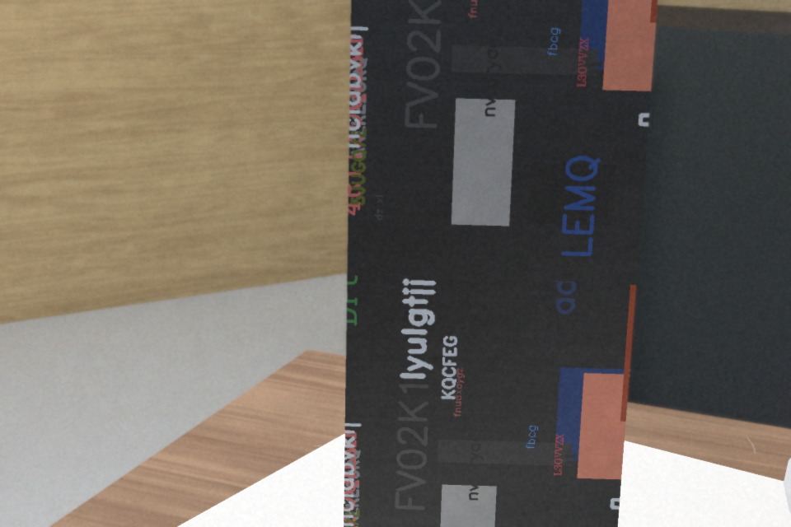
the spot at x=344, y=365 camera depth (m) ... 0.581
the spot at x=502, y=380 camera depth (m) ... 0.328
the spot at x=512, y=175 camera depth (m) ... 0.314
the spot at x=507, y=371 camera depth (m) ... 0.327
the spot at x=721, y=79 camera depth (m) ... 2.240
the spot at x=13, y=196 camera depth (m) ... 2.866
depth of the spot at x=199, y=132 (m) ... 3.055
